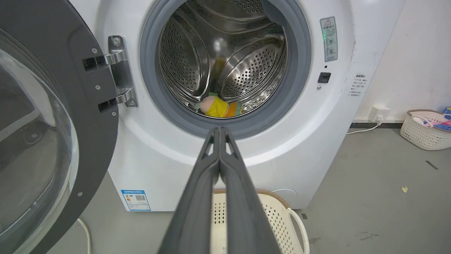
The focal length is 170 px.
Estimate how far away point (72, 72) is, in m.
0.245
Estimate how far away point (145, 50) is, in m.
0.323
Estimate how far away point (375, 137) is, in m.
1.006
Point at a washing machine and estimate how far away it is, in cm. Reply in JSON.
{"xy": [317, 46], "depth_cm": 32.8}
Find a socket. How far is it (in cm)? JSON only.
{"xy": [379, 110], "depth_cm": 99.1}
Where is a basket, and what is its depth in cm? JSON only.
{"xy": [279, 212], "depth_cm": 48.8}
